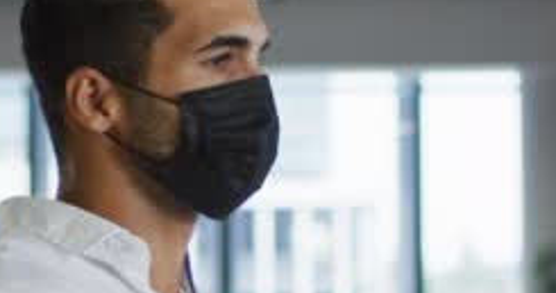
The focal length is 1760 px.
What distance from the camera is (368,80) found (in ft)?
45.4

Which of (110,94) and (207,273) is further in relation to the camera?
(207,273)

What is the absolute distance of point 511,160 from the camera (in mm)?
13610

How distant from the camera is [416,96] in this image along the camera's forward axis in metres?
13.7

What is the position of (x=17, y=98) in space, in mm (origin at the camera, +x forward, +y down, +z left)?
(13738, -378, 2051)

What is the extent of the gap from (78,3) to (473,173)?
12355 millimetres

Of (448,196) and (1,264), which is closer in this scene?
(1,264)

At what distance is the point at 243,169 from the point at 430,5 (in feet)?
34.7

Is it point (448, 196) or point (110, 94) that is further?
point (448, 196)

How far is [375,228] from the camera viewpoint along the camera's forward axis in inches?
545

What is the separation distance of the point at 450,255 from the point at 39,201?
12.4 m

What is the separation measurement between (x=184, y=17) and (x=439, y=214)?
1235 centimetres

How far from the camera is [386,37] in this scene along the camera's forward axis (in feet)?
39.5

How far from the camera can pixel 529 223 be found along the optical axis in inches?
507

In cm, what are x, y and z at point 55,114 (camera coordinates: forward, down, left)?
(144, -3, 18)

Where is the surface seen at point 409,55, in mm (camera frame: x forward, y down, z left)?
(12011, -612, -885)

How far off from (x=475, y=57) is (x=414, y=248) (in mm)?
2219

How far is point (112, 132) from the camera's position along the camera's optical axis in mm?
1425

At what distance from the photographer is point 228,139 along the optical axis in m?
1.47

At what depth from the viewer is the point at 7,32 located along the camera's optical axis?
39.0 feet

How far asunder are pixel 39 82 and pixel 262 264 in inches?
488
